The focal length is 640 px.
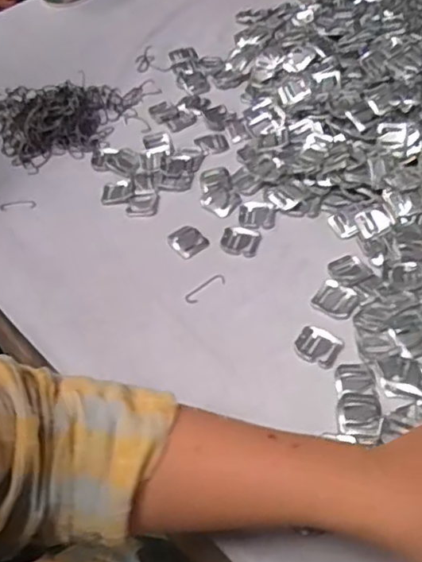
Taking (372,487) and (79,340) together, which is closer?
(372,487)

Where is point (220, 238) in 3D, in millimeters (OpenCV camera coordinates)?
(9, -41, 609)

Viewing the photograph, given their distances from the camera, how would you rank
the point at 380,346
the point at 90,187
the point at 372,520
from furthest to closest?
the point at 90,187
the point at 380,346
the point at 372,520

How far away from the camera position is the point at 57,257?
0.604 m

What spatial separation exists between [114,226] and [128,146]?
119mm

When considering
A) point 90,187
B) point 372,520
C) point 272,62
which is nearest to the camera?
point 372,520

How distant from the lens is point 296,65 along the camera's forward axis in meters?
0.750

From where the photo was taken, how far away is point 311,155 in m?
0.640

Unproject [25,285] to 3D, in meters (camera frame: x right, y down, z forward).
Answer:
(-0.171, 0.004, 0.590)

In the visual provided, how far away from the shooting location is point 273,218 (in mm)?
622

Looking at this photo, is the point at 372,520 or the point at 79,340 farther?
the point at 79,340

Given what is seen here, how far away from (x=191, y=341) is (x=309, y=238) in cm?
15.4

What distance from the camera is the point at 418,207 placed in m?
0.590

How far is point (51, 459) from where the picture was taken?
0.337 metres

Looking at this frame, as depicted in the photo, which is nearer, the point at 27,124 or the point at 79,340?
the point at 79,340

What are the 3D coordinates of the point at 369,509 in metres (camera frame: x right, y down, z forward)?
(0.084, 0.121, 0.341)

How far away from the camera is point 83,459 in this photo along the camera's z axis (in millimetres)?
336

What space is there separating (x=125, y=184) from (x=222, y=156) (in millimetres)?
110

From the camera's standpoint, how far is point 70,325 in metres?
0.565

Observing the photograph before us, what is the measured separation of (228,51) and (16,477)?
0.643m

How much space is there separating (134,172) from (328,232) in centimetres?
22.0

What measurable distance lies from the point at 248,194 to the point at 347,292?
15.5 centimetres

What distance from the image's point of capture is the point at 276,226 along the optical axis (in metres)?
0.618
